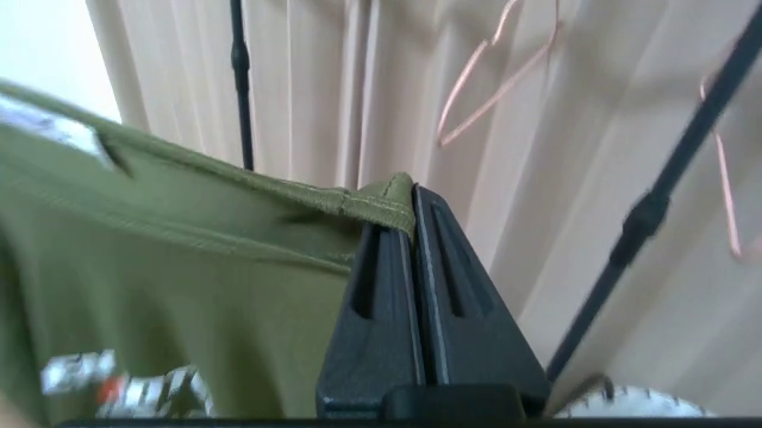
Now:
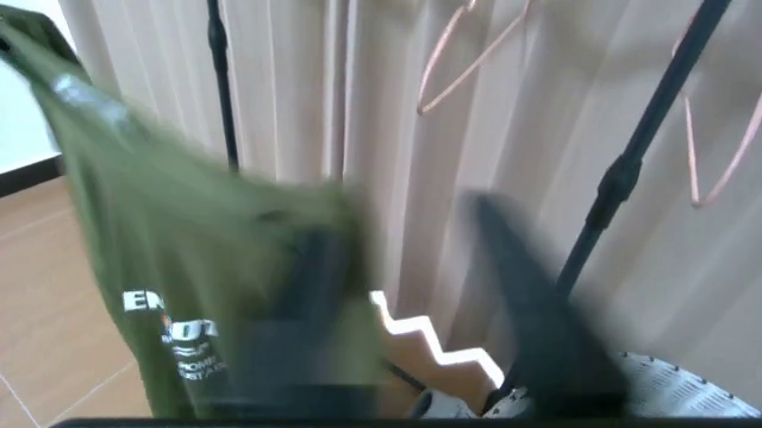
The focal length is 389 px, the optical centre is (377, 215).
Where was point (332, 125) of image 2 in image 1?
[348, 146]
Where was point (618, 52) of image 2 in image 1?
[643, 84]
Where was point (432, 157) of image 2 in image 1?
[448, 182]
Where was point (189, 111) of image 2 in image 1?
[208, 127]
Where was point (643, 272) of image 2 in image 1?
[666, 310]
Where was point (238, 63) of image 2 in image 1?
[258, 82]
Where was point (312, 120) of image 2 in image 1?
[328, 141]
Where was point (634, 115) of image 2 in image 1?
[658, 148]
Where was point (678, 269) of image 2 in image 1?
[703, 308]
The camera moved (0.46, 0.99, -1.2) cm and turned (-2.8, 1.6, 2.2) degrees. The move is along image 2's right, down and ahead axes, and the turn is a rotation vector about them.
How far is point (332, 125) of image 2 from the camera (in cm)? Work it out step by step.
Same point in image 1: (348, 146)
Lens distortion: small
With the camera's turn undone = (348, 146) rotated by (2.8, -1.6, -2.2) degrees = (334, 127)
Disparity in x = 334 - 332 = 2 px, too small to triangulate
Depth ≈ 91.1 cm
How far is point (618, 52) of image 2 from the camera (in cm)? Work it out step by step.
Same point in image 1: (643, 84)
Lens distortion: small
With the camera's turn undone = (643, 84) rotated by (2.8, -1.6, -2.2) degrees = (626, 55)
Disparity in x = 626 - 618 = 8 px, too small to triangulate
Depth ≈ 57.6 cm
